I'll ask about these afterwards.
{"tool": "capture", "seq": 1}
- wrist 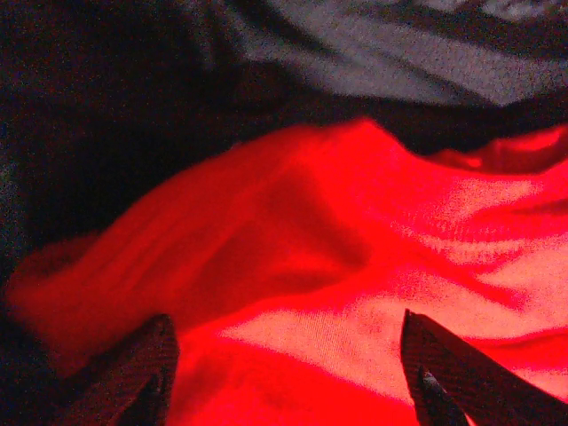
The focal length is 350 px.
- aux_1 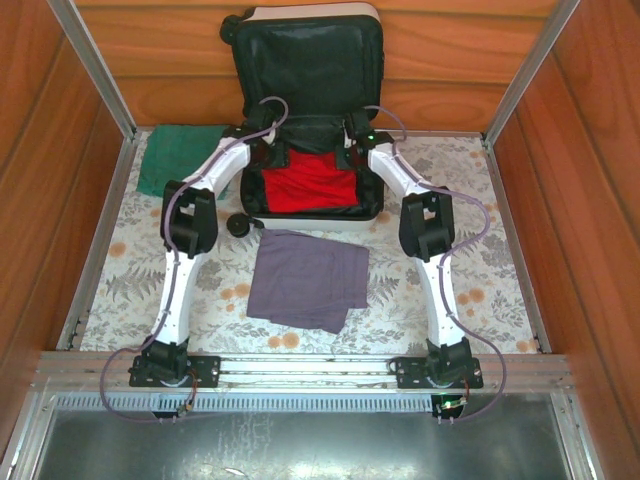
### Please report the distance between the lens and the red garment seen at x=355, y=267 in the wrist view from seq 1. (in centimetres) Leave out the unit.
11.0

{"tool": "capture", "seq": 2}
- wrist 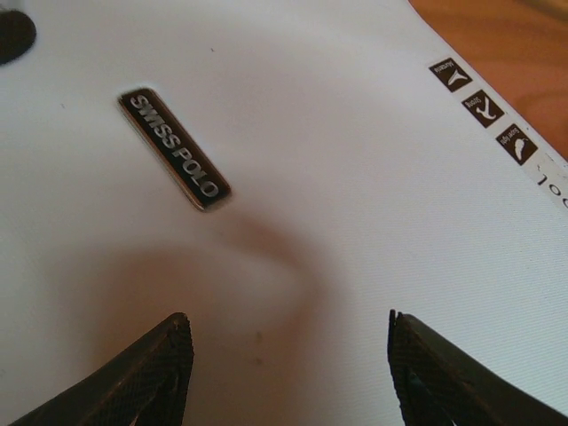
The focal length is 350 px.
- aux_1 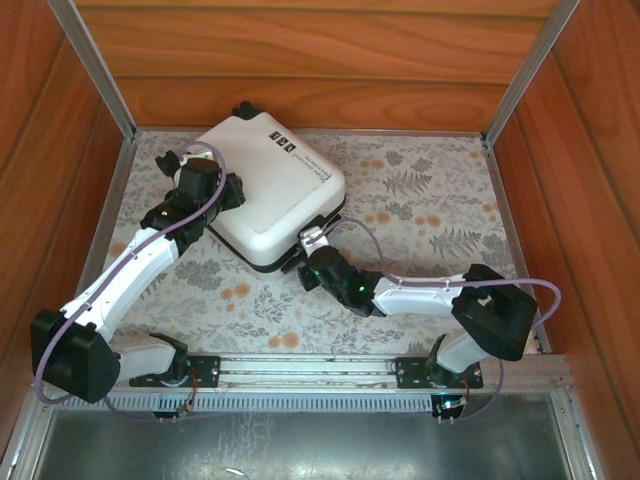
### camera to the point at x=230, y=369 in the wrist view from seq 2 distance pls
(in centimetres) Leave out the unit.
11.4

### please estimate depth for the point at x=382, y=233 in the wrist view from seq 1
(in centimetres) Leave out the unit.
11.3

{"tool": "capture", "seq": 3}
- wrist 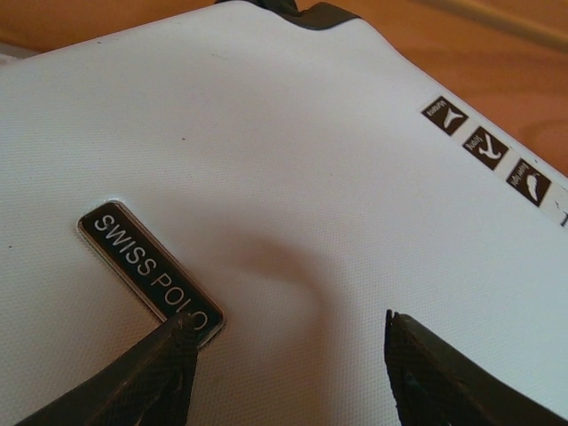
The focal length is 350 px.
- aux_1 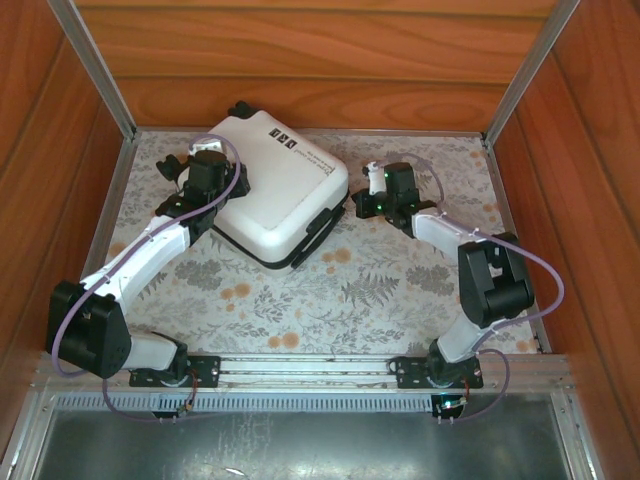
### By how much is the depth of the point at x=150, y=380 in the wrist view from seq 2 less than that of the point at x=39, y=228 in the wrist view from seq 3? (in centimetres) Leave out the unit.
4.9

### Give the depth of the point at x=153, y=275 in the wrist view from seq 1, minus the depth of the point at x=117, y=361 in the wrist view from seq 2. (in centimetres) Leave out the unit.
2.5

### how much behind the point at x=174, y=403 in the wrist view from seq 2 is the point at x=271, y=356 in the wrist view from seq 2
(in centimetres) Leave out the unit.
3.5

